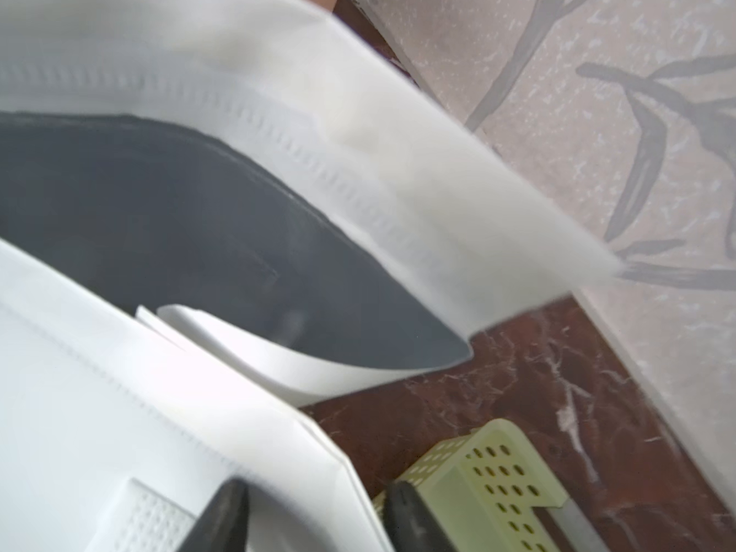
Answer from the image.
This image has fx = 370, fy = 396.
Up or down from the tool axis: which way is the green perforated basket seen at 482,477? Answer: down
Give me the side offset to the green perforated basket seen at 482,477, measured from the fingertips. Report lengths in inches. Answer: right by 5.3 inches
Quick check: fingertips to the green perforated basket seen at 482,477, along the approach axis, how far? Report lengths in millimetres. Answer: 145 millimetres
